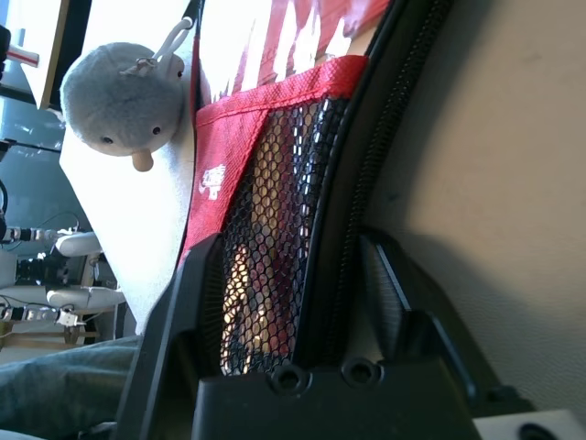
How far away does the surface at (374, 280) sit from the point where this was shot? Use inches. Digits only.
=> 4.2
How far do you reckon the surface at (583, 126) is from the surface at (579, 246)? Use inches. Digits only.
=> 1.2
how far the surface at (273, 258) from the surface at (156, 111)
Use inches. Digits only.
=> 6.5
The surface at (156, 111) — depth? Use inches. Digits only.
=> 9.5
